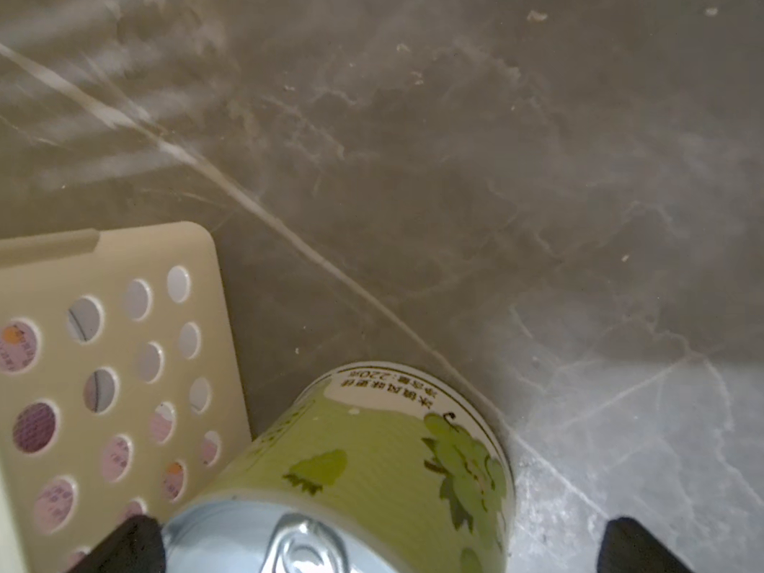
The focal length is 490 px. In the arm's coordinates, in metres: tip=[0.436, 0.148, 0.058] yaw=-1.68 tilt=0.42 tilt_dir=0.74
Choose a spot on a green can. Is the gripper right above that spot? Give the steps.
Green can: pixel (383, 445)
Going straight down, the gripper lands at: (374, 544)
Gap right in the picture ≈ -0.002 m
Gap up in the picture ≈ 0.013 m
Picture right, in the arm's axes = (cos(yaw), sin(yaw)) = (cos(-1.68), sin(-1.68)) = (-0.109, -0.994)
Picture up, in the arm's axes = (-sin(yaw), cos(yaw)) = (0.994, -0.109)
Move = gap right × picture right + gap up × picture up = -0.002 × (-0.109, -0.994) + 0.013 × (0.994, -0.109) = (0.013, 0.001) m
Target = tip + move = (0.436, 0.148) + (0.013, 0.001) = (0.449, 0.149) m
Length of the move = √(0.013² + 0.001²) = 0.013 m
Lined up (within 0.02 m)? 0.013 < 0.02, so yes
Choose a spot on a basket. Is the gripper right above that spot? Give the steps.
Basket: pixel (85, 354)
Going straight down, the gripper lands at: (374, 544)
Gap right in the picture ≈ -0.055 m
Gap up in the picture ≈ 0.034 m
Picture right, in the arm's axes = (cos(yaw), sin(yaw)) = (cos(-1.68), sin(-1.68)) = (-0.109, -0.994)
Picture up, in the arm's axes = (-sin(yaw), cos(yaw)) = (0.994, -0.109)
Move = gap right × picture right + gap up × picture up = -0.055 × (-0.109, -0.994) + 0.034 × (0.994, -0.109) = (0.040, 0.051) m
Target = tip + move = (0.436, 0.148) + (0.040, 0.051) = (0.476, 0.199) m
Length of the move = √(0.040² + 0.051²) = 0.065 m
Lined up (within 0.02 m)? 0.065 ≥ 0.02, so no
